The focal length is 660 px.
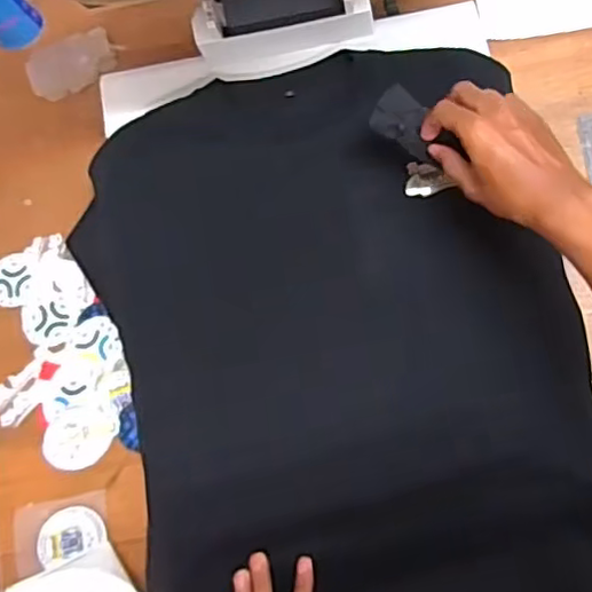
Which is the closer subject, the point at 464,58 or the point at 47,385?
the point at 464,58

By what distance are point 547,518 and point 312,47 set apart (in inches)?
21.91

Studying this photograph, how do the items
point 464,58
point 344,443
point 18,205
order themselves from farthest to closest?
point 18,205 > point 344,443 > point 464,58

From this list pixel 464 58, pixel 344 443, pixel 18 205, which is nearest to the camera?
pixel 464 58

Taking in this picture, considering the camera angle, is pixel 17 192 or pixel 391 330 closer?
pixel 391 330

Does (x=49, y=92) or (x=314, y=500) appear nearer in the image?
(x=314, y=500)

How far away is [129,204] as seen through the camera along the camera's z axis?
71.8 centimetres

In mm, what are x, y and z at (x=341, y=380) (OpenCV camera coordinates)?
(55, 94, 762)

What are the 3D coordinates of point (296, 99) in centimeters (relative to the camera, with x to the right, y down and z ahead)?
(0.2, -21.3, 70.9)

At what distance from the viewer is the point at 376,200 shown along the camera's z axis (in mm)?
739

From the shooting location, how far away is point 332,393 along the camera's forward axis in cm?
76.0

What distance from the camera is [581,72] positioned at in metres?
0.74

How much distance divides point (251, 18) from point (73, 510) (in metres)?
0.56

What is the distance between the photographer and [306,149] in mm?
728

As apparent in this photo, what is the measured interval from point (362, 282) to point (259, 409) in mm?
176

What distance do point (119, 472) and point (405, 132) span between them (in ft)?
1.53

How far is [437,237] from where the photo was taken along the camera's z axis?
726 mm

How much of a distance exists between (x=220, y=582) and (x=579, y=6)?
75.7cm

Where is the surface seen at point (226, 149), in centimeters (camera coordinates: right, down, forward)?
(-7.1, -15.8, 72.5)

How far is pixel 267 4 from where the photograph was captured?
0.74 m

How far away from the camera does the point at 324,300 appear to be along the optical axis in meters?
0.76

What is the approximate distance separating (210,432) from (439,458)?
246 millimetres

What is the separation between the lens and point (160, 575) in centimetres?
67.3
